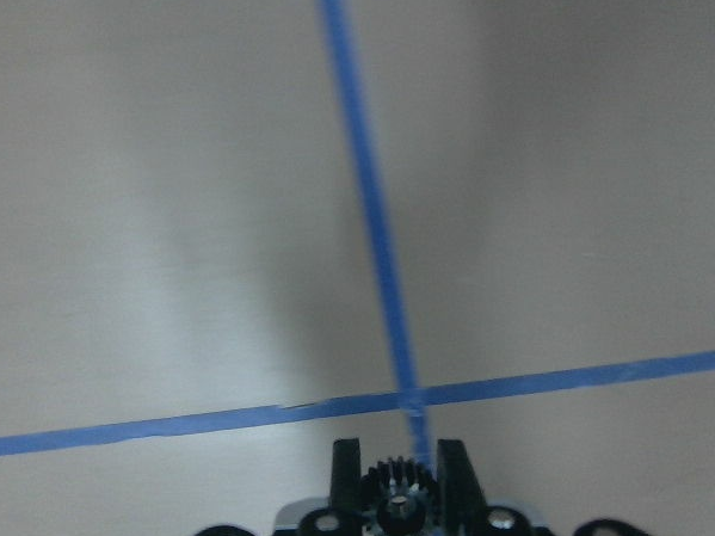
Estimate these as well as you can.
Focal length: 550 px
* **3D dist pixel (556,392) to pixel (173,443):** 19.4 centimeters
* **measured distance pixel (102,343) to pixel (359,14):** 19.1 centimeters
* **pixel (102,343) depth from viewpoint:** 26.6 centimeters
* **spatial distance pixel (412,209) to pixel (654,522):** 21.3 centimeters
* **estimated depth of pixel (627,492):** 28.6 centimeters
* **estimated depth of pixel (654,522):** 29.1 centimeters
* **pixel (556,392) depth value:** 27.2 centimeters
